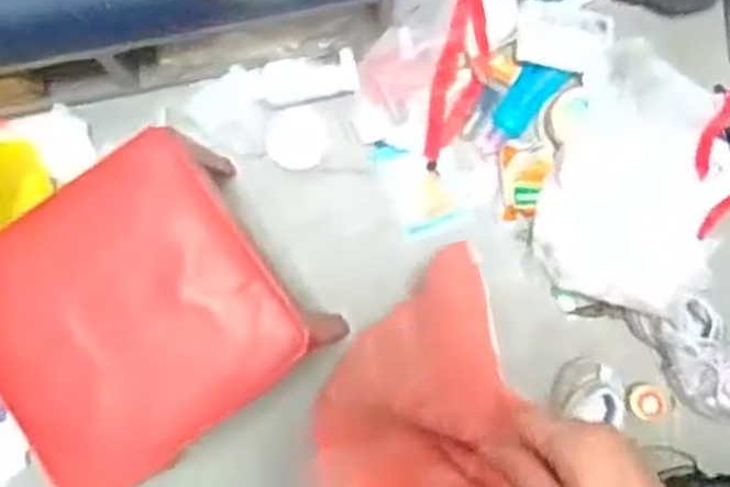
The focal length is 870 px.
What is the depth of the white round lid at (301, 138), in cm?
130.1
